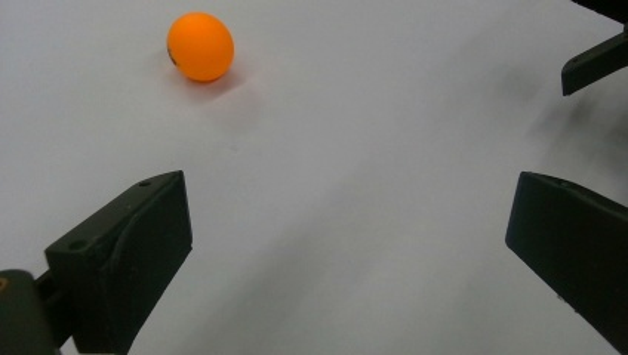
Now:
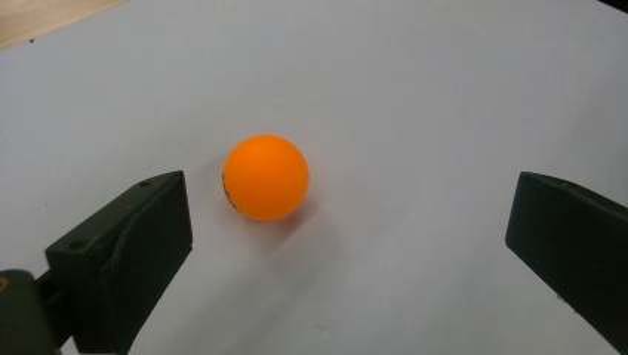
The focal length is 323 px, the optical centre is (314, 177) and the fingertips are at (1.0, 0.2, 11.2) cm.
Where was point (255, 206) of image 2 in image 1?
[194, 68]
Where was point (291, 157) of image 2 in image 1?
[220, 33]
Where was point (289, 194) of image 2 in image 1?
[219, 62]
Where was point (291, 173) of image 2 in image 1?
[220, 46]
